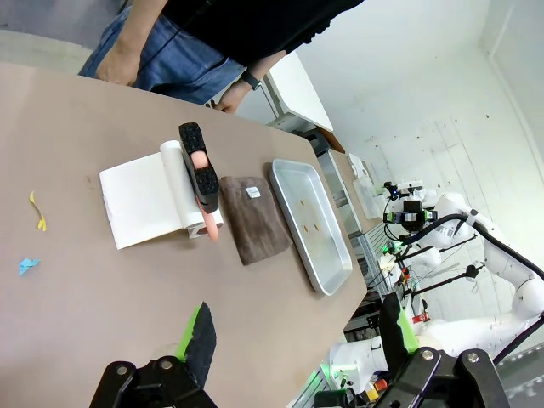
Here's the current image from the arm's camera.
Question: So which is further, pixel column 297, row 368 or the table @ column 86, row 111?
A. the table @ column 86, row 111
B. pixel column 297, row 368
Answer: B. pixel column 297, row 368

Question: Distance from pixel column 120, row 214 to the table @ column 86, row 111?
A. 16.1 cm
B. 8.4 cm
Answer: A. 16.1 cm

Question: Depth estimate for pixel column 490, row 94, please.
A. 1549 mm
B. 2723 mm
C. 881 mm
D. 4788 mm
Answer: B. 2723 mm

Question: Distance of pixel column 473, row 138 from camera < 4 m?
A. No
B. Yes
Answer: B. Yes

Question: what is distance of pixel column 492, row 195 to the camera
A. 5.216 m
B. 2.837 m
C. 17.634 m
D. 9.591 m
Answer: B. 2.837 m

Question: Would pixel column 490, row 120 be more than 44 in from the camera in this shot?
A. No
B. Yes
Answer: B. Yes

